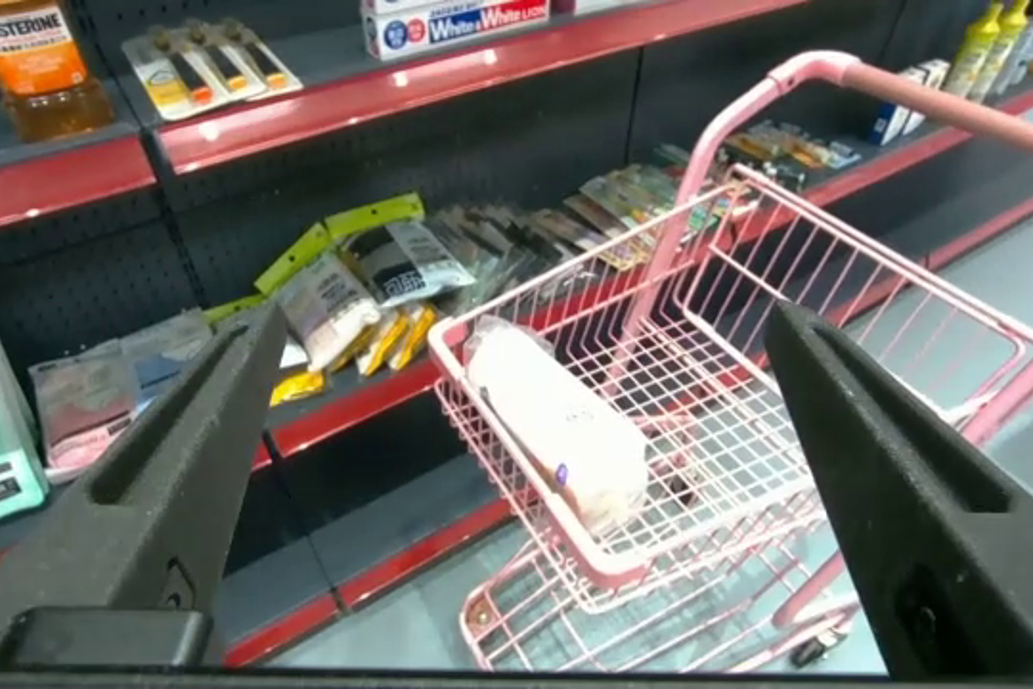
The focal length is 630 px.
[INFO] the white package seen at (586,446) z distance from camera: 49.9 cm
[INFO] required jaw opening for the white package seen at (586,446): 7.5 cm
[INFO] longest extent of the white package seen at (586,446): 22.8 cm
